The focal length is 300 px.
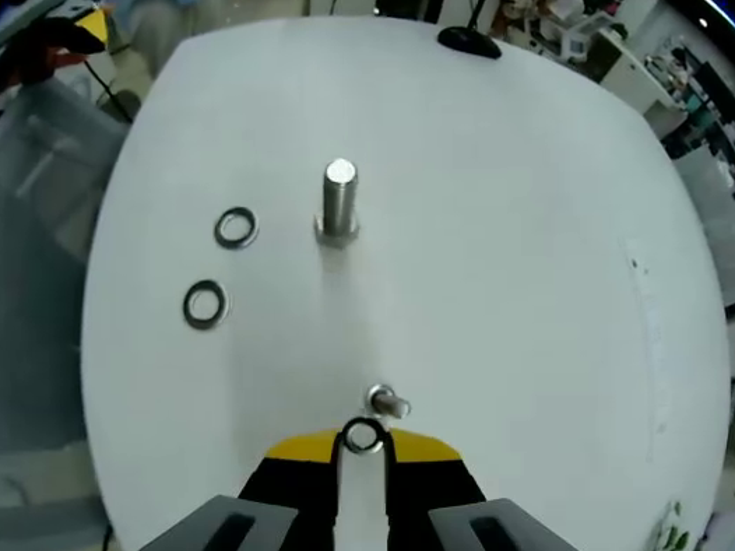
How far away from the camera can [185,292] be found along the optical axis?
0.595 ft

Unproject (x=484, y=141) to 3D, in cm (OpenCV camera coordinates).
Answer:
(12.0, -13.9, 26.8)

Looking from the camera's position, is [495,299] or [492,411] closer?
[492,411]

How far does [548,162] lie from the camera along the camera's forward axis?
0.278 meters

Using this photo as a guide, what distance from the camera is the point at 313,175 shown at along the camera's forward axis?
0.225 metres

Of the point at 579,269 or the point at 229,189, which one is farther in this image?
the point at 579,269

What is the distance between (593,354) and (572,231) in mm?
122

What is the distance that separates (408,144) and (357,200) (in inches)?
3.22

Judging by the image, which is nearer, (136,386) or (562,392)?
(136,386)

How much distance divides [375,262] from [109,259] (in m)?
0.224

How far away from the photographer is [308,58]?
0.289m

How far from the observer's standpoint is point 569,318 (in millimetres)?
215

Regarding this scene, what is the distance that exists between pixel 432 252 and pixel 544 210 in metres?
0.139

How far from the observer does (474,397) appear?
0.600 feet

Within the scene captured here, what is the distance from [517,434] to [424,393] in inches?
3.36

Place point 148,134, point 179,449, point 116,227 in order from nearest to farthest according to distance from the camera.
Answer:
point 179,449 < point 116,227 < point 148,134

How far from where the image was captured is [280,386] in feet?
0.559

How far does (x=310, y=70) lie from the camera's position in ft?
0.914

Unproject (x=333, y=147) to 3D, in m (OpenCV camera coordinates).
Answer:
(-0.028, -0.110, 0.238)

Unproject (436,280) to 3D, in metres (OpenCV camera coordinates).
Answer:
(0.049, 0.003, 0.208)

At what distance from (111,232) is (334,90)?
25.8 cm

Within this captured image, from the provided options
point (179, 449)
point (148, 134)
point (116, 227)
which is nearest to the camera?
point (179, 449)

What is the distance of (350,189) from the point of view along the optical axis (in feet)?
0.509
